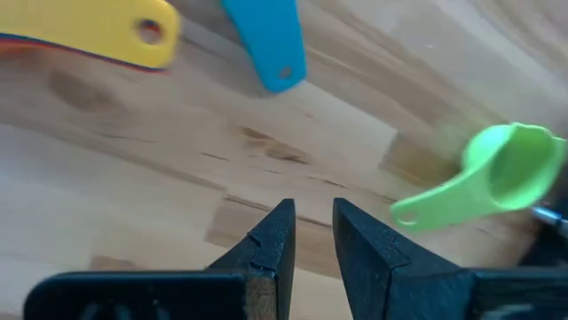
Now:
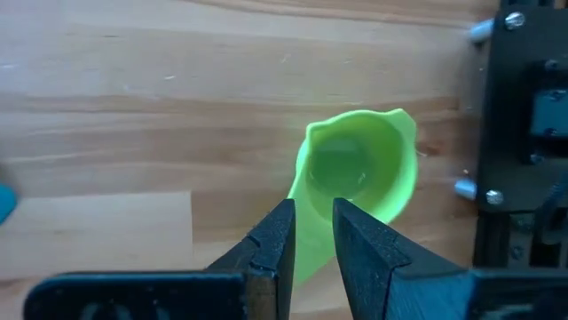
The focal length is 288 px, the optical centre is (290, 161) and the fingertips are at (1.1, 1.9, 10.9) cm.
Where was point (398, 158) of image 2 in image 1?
[538, 170]
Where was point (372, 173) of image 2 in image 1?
[512, 169]
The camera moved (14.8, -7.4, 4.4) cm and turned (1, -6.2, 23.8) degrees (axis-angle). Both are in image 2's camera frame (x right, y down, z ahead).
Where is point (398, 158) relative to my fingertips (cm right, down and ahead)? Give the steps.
Same point in image 1: (538, 170)
Lens distortion: small
Corrected for the turn = (538, 170) rotated by (-1, 6.2, -23.8) degrees = (578, 58)
Parallax in x = 578 − 398 = 180 px
Pixels from centre = 578 − 290 = 288 px
Depth = (focal length × move right − pixels from centre × move ahead) / parallax = (288 × 14.8 − 288 × 4.4) / 180 = (4262.4 − 1267.2) / 180 = 2995.2 / 180 = 16.6 cm
Right of the camera = (x − centre x) × depth / focal length = (398 − 290) × 16.6 / 288 = 6.2 cm
Down from the camera = (y − centre y) × depth / focal length = (158 − 161) × 16.6 / 288 = -0.2 cm
Offset = (right, down, depth) − fingertips = (6.2, -0.2, 16.6) − (1.1, 1.9, 10.9) = (5.1, -2.1, 5.7) cm
Between the fingers? no
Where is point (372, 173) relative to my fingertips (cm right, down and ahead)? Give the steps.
Same point in image 1: (512, 169)
Lens distortion: small
Corrected for the turn = (512, 169) rotated by (-1, 6.2, -23.8) degrees = (548, 69)
Parallax in x = 548 − 372 = 176 px
Pixels from centre = 548 − 290 = 258 px
Depth = (focal length × move right − pixels from centre × move ahead) / parallax = (288 × 14.8 − 258 × 4.4) / 176 = (4262.4 − 1135.2) / 176 = 3127.2 / 176 = 17.8 cm
Right of the camera = (x − centre x) × depth / focal length = (372 − 290) × 17.8 / 288 = 5.1 cm
Down from the camera = (y − centre y) × depth / focal length = (173 − 161) × 17.8 / 288 = 0.7 cm
Offset = (right, down, depth) − fingertips = (5.1, 0.7, 17.8) − (1.1, 1.9, 10.9) = (4.0, -1.2, 6.9) cm
Between the fingers? no
